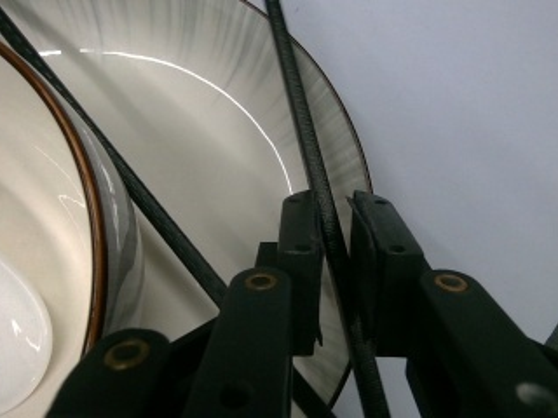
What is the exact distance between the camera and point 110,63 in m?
0.14

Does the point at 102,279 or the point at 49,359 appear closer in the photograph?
the point at 102,279

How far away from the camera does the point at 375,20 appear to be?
15.8cm

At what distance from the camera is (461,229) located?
0.471 ft

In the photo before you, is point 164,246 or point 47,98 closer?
point 47,98

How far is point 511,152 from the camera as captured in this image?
15.0 centimetres

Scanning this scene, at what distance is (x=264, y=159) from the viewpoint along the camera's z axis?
132mm

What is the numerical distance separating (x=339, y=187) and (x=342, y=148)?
11 mm

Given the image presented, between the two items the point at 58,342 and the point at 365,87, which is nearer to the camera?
the point at 58,342

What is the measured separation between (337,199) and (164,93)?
0.249 feet

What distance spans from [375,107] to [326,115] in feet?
0.16

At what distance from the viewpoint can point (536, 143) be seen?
15.1 cm

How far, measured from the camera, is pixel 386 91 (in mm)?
152

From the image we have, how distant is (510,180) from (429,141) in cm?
3.6

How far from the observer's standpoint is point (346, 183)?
10.4cm

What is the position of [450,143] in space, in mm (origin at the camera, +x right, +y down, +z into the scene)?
(70, -26, 149)

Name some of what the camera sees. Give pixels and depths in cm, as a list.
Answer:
- bowl [11, 216]: 11.9 cm
- plate [220, 112]: 13.6 cm
- held chopstick [307, 131]: 10.8 cm

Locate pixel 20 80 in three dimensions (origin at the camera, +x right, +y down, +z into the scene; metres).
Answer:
(-0.053, -0.026, 0.081)
